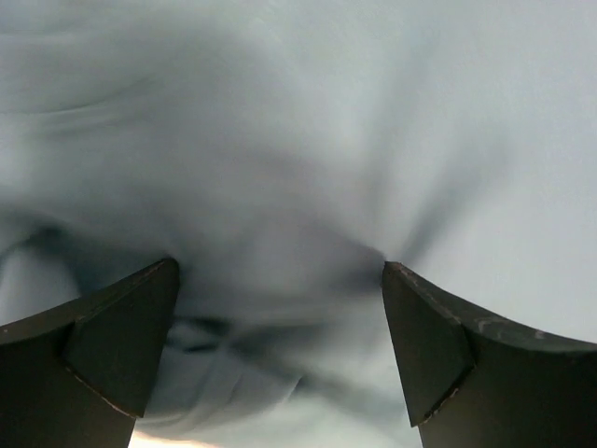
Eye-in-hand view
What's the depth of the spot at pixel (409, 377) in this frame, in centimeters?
11 cm
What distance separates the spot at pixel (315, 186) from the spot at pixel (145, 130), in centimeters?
7 cm
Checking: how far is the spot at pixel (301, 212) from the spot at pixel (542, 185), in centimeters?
12 cm
